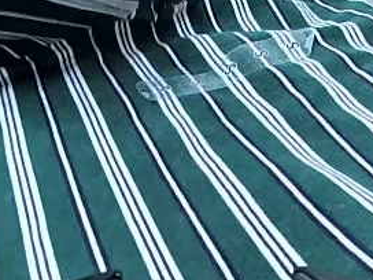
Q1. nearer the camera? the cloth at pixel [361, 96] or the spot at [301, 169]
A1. spot at [301, 169]

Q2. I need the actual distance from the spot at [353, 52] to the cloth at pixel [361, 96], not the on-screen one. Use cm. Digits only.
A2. 3.9

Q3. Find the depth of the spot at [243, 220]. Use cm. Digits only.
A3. 15.3

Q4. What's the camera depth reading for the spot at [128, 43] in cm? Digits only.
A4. 26.8

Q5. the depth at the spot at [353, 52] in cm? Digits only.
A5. 23.3

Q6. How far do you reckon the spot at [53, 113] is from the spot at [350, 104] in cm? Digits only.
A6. 14.5

